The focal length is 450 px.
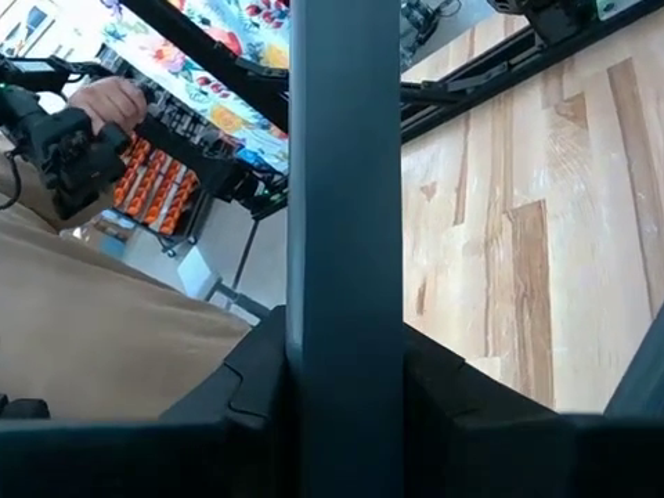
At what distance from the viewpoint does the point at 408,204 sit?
0.629 meters

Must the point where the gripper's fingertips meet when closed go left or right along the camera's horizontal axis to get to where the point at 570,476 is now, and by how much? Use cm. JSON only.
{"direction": "right", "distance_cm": 2.1}

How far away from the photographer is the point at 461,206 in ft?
1.814

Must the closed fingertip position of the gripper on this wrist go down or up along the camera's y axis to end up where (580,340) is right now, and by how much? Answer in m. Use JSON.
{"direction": "down", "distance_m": 0.055}

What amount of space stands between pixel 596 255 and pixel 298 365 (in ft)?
1.325

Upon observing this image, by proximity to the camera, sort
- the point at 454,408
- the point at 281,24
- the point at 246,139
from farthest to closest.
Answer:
the point at 246,139 > the point at 281,24 > the point at 454,408

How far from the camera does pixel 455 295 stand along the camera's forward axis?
0.493 meters

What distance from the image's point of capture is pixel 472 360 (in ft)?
1.439

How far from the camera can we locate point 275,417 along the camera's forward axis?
0.061m

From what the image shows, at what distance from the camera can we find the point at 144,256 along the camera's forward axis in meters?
3.569

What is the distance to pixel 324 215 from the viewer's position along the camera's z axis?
0.072 m

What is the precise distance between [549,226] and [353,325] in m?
0.433

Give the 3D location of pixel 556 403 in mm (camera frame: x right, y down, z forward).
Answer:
(174, 120, 366)

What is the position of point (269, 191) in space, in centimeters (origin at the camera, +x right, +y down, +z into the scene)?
(-13.5, -12.2, 94.3)

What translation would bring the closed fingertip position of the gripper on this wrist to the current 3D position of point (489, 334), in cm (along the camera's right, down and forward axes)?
(14.7, 6.2, 33.0)

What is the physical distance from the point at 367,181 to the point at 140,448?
52 millimetres

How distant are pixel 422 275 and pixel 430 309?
0.050 meters

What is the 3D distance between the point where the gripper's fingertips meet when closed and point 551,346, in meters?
0.342

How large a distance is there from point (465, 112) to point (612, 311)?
0.361m

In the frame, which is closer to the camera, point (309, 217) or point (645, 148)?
point (309, 217)

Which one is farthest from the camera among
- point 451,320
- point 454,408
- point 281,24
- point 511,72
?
point 281,24

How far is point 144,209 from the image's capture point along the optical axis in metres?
3.399

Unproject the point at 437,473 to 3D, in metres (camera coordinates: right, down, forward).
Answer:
(0.015, 0.031, 0.064)

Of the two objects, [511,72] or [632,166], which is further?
[511,72]

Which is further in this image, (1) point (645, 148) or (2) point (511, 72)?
(2) point (511, 72)

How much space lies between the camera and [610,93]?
0.480 meters

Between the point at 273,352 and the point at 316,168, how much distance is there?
32 mm
